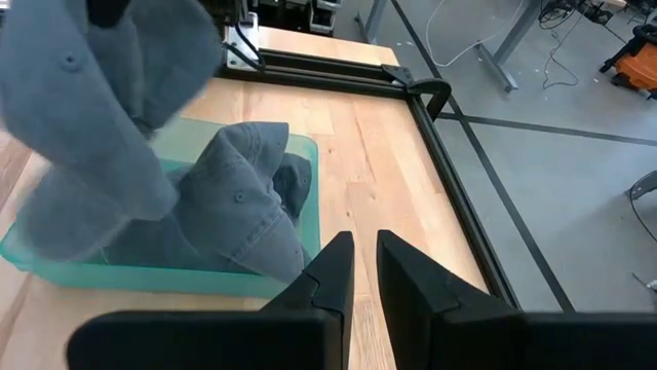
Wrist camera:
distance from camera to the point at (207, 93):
505 mm
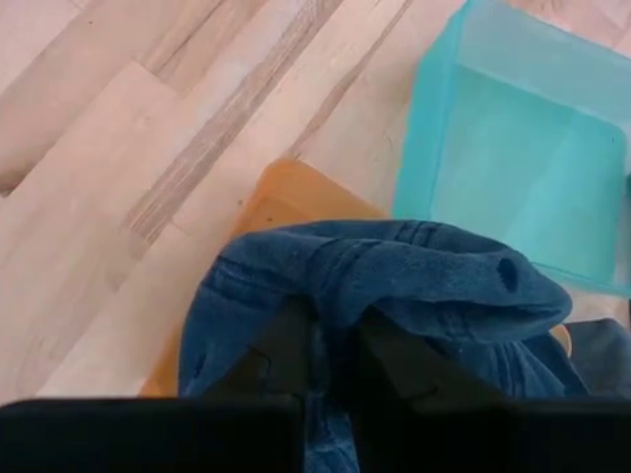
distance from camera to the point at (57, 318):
266 mm
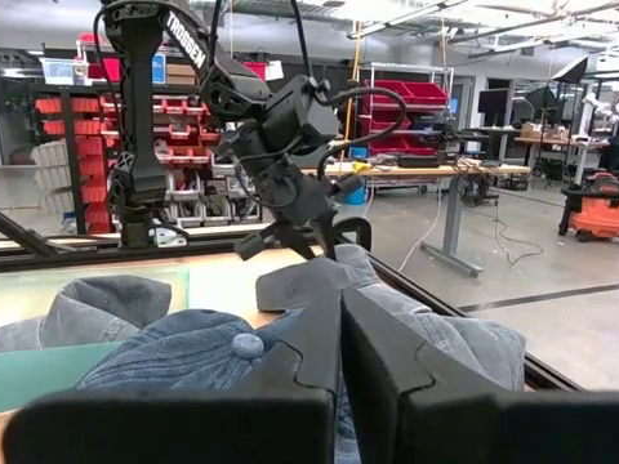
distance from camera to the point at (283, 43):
4792 mm
